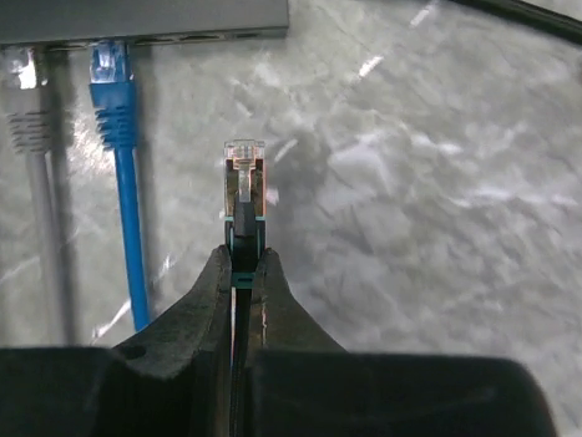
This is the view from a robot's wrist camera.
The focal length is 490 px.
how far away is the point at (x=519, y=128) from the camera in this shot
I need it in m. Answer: 0.178 metres
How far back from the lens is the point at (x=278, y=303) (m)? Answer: 0.101 metres
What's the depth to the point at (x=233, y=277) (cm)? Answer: 11.9 centimetres
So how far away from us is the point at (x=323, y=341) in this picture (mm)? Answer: 83 millimetres
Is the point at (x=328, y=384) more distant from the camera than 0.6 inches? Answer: yes
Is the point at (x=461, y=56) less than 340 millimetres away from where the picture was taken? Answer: yes
